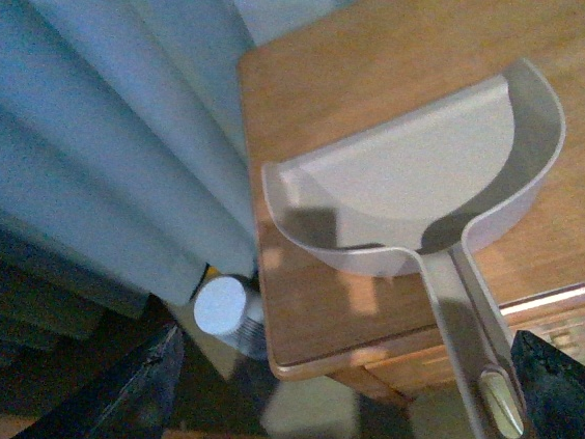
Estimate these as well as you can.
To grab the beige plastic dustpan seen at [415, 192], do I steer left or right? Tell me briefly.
Hmm, right.
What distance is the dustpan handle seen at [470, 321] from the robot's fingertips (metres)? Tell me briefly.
Around 0.145 m, I'd say.
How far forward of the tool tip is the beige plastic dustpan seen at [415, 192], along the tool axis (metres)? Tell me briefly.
It's 0.252 m.
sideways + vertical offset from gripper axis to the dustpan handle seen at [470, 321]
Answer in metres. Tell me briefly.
Go 0.078 m right and 0.073 m down.
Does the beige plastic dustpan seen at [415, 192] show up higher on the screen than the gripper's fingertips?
Yes.
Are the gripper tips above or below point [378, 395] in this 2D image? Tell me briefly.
The gripper tips appear above point [378, 395] in the 2D image.
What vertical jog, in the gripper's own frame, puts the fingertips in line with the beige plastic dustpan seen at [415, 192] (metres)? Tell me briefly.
Shift 0.060 m down.
